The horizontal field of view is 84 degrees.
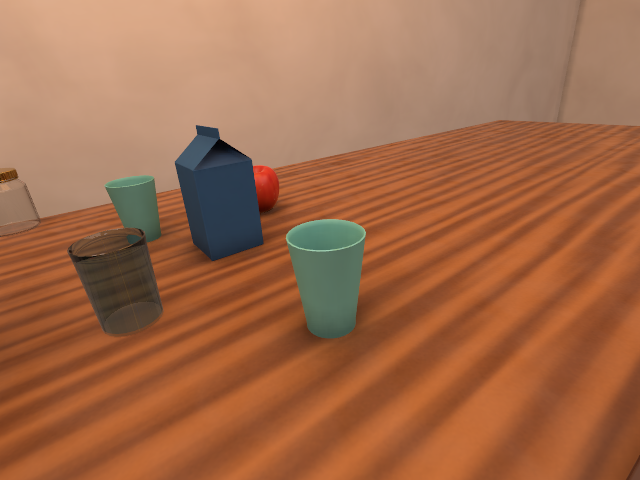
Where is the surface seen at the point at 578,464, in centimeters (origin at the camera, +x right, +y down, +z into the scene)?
(17.0, 14.8, 23.5)

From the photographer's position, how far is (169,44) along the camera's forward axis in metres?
1.07

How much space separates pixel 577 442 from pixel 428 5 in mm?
1858

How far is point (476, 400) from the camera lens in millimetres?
285

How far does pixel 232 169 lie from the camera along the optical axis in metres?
0.52

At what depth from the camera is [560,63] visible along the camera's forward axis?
2.50 m

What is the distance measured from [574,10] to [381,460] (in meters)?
3.21

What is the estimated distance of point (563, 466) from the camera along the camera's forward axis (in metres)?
0.23

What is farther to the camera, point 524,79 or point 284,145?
point 524,79

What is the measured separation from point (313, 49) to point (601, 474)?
143.5 cm

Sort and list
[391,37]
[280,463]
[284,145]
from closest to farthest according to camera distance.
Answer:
1. [280,463]
2. [284,145]
3. [391,37]

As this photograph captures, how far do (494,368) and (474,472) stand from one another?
0.10m

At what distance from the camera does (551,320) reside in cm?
36.8

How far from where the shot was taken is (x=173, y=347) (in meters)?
0.37

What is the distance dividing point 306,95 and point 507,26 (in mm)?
1431

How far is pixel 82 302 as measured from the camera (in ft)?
1.51

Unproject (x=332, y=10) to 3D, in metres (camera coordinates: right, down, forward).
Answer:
(0.047, -0.867, 1.350)

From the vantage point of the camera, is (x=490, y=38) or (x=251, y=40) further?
(x=490, y=38)

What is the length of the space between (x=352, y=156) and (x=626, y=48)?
2360 mm

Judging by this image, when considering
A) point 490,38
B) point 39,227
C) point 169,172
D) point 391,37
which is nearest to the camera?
point 39,227

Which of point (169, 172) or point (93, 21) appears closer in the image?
point (93, 21)

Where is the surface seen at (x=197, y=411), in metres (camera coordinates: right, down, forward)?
(-0.101, 0.141, 0.293)

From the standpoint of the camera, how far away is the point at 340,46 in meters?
1.42
